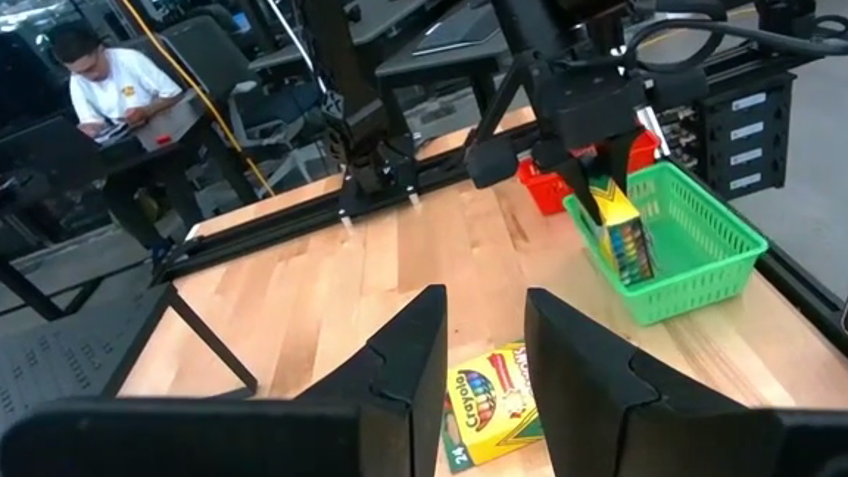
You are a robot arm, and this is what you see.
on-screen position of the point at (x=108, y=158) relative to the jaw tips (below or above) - Above
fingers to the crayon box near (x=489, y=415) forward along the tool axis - 19.0 cm
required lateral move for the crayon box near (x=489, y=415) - Right
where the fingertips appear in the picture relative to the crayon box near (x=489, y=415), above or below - Above
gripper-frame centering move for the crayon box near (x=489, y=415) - Right: 2.8 cm, down: 20.3 cm
